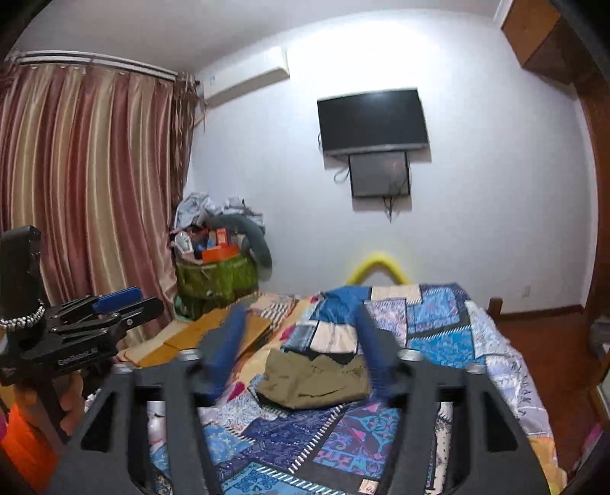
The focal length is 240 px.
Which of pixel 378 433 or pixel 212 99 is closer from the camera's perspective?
pixel 378 433

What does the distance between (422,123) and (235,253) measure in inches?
64.88

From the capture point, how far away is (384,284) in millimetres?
1638

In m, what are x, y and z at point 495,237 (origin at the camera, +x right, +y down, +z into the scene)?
(1.390, -0.106, 1.223)

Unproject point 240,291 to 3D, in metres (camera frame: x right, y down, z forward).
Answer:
(-0.444, 0.299, 1.773)

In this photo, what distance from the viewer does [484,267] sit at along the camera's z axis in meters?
1.302

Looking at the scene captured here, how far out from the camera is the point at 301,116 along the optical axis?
62.69 inches

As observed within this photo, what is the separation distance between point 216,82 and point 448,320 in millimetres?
2408

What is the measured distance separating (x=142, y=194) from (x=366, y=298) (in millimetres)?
1790

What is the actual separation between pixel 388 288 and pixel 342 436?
28.47 inches

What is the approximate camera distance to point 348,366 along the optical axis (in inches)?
21.91

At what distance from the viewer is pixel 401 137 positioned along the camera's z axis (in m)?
1.300

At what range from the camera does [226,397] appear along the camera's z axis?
54.3cm

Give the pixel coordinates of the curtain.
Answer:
(88,183)

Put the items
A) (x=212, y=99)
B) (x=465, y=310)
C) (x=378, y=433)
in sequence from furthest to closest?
(x=212, y=99) > (x=465, y=310) > (x=378, y=433)

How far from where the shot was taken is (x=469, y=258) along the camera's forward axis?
1340 millimetres

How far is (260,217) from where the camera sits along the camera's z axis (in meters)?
1.903

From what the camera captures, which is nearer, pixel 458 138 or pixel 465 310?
pixel 465 310
